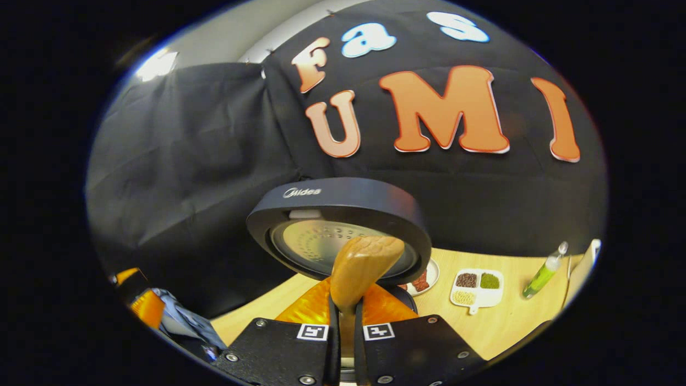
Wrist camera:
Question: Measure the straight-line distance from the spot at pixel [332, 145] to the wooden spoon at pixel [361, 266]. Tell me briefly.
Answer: About 0.687 meters apart.

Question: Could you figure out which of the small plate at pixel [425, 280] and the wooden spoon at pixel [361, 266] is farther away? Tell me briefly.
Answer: The small plate is deeper.

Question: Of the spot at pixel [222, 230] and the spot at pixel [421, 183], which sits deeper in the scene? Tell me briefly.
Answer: It's the spot at pixel [222, 230].

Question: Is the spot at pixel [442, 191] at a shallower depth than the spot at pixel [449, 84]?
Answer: No

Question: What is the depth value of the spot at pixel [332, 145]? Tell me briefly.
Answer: Close to 0.715 meters.

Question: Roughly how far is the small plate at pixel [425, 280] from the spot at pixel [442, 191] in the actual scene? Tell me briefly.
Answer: Roughly 0.319 meters.

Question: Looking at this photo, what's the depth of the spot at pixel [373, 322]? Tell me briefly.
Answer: I'd estimate 0.071 meters.

